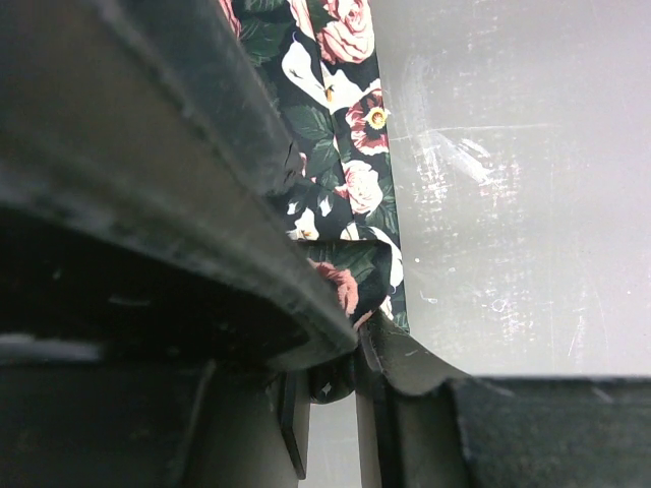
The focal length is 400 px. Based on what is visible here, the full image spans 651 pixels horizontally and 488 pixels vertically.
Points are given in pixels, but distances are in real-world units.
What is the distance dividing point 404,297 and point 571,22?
0.11 m

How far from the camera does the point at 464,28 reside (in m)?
0.13

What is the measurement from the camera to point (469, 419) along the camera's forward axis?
0.04m

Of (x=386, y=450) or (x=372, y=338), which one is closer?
(x=386, y=450)

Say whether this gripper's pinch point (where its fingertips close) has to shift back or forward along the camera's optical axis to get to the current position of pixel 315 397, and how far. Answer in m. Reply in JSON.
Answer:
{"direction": "back", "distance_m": 0.023}

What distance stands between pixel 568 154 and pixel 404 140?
0.191 ft

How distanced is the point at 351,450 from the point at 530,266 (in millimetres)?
108

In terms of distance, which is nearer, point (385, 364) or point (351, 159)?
point (385, 364)

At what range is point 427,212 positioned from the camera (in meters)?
0.15

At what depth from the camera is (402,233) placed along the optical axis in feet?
0.49

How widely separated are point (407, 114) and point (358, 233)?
0.04 metres

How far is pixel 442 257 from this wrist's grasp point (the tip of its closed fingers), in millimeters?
44

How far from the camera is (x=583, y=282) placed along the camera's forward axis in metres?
0.15

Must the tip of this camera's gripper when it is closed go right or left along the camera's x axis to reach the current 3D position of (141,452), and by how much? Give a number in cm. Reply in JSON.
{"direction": "left", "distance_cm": 1.6}

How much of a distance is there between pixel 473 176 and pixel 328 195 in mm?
53

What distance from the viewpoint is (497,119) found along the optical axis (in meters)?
0.14

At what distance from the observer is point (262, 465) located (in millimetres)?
67

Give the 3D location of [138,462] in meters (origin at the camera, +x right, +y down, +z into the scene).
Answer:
(-0.015, 0.017, 0.030)

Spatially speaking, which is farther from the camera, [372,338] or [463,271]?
[463,271]

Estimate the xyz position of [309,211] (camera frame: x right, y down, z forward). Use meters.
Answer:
(-0.007, -0.011, 0.134)

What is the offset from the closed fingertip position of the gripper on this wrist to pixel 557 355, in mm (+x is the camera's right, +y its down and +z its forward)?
(90, 25, 9)

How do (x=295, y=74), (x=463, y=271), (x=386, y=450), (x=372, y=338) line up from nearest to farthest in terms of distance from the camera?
(x=386, y=450) < (x=372, y=338) < (x=295, y=74) < (x=463, y=271)

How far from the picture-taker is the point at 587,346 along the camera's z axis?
15.7cm

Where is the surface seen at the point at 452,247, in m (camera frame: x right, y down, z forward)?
(0.046, 0.001, 0.149)

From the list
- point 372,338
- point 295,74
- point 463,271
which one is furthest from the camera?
point 463,271

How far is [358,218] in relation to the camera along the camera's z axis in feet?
0.46

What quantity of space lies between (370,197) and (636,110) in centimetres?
9.6
